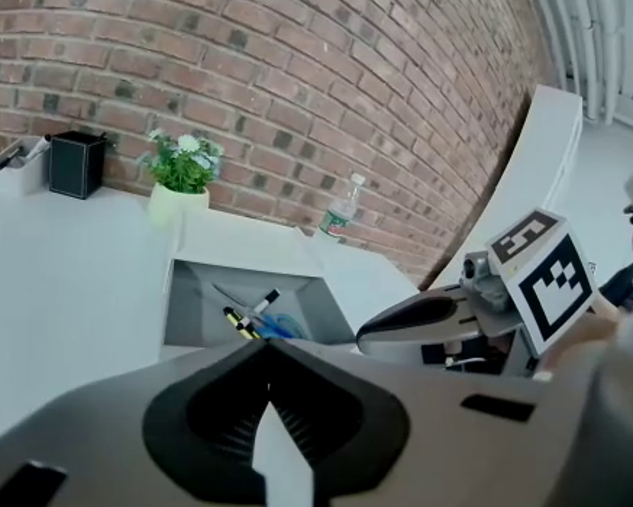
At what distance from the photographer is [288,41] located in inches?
13.88

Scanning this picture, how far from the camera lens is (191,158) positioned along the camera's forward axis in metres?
0.309

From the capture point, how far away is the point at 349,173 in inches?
25.10

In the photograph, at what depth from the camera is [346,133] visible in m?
0.556

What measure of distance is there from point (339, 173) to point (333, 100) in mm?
203

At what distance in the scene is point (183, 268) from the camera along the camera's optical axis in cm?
26.0

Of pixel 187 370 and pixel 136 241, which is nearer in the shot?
pixel 187 370

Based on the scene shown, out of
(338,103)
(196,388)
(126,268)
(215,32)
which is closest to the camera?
(196,388)

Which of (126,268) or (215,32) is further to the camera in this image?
(215,32)

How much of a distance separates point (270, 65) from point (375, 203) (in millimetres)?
542

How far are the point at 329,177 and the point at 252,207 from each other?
0.238 m

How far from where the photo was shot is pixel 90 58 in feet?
0.583

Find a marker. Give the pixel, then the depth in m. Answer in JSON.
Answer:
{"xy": [262, 302], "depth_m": 0.330}

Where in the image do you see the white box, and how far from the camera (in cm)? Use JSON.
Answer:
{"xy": [189, 315], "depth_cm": 23.8}

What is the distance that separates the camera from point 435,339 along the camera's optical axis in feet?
0.525

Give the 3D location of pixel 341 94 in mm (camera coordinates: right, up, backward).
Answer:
(81, 397, -482)

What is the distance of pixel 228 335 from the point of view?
0.253m

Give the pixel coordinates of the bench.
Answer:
[12,271]

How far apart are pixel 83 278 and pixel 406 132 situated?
859mm

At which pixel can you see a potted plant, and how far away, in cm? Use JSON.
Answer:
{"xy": [180, 165], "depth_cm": 31.5}

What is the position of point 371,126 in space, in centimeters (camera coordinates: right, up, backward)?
(17.2, 35.6, -57.6)
